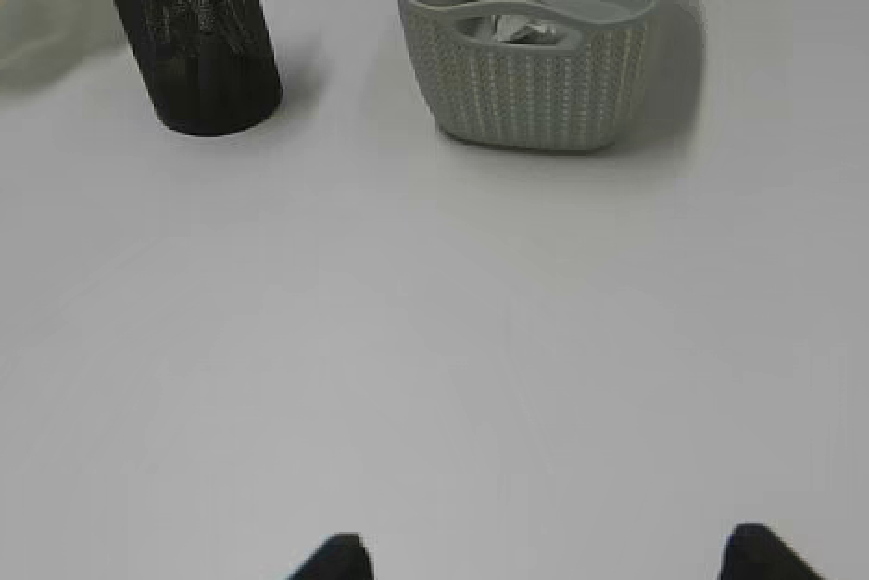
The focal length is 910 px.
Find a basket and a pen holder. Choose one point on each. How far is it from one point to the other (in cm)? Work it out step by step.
Basket: pixel (569, 93), depth ≈ 49.2 cm
Pen holder: pixel (204, 50), depth ≈ 51.1 cm
Difference across the image ≈ 20.5 cm
Depth difference = 51.1 - 49.2 = 1.9 cm
Distance = √(difference across the image² + depth difference²) = √(20.5² + 1.9²) = 20.6 cm
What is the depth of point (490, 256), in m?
0.478
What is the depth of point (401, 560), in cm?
36.4
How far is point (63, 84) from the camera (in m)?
0.574
